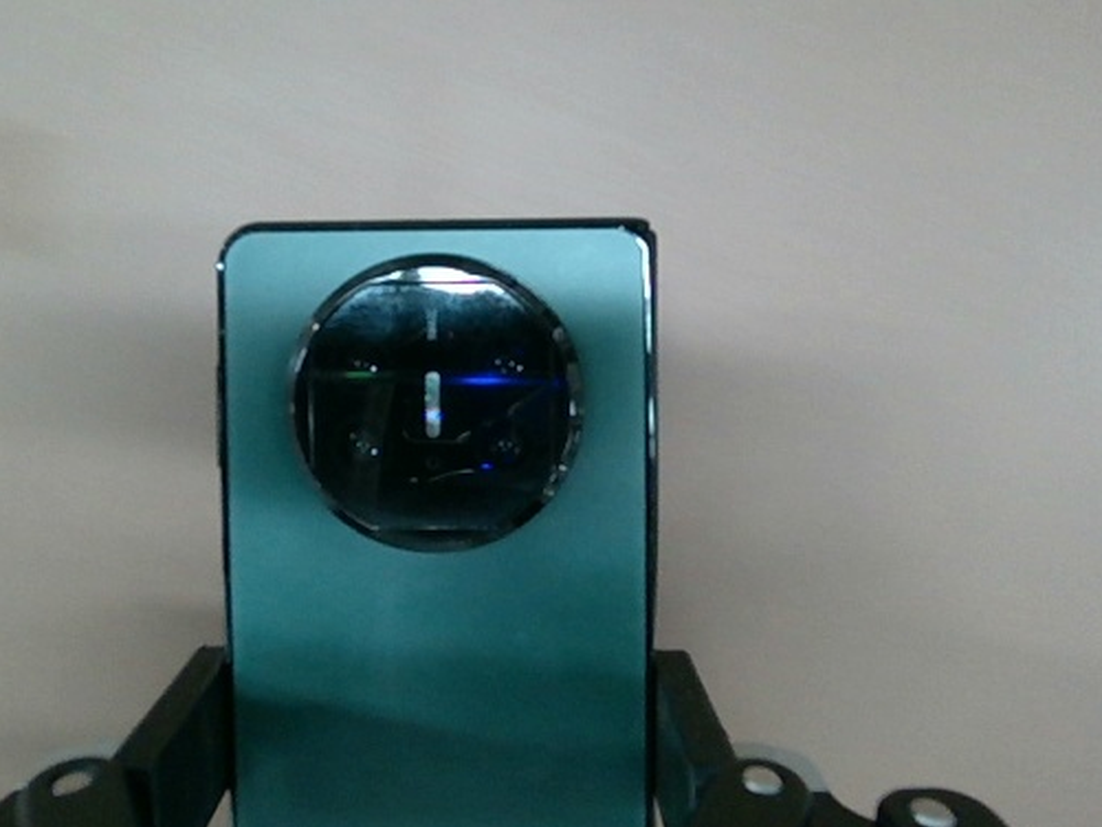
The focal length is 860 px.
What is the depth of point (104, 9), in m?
0.19
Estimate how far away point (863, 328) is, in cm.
21.2
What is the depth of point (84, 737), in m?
0.21
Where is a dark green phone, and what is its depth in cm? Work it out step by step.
Pixel: (436, 388)
Endpoints: (227, 548), (652, 548)
Apparent size = 652 - 227 = 425 px
Real size ~ 6.7 cm
Depth = focal length * real size / apparent size = 860 * 6.7 / 425 = 13.6 cm
